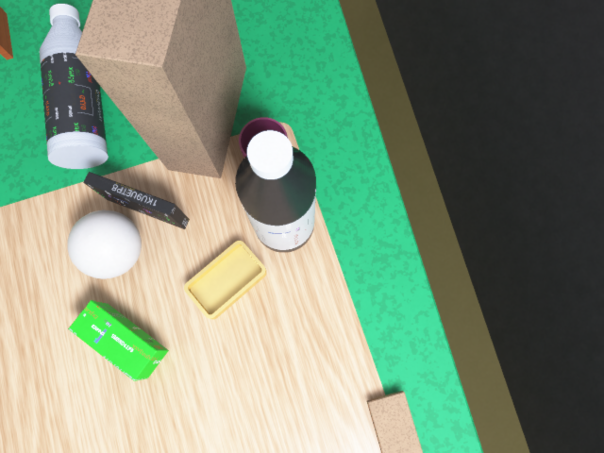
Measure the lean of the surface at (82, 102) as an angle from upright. About 49°
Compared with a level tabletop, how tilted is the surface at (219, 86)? About 90°
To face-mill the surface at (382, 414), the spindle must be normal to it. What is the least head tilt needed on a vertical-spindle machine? About 0°
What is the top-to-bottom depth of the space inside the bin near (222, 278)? About 0.012 meters
